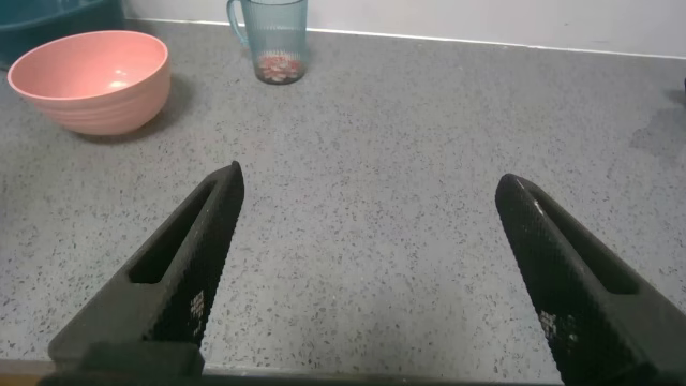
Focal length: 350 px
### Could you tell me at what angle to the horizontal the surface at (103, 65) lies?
65°

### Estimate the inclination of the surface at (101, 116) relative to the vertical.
18°

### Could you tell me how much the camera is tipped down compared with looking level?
46°

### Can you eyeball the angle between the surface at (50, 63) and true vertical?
28°

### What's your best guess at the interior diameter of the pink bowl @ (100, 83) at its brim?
0.137 m

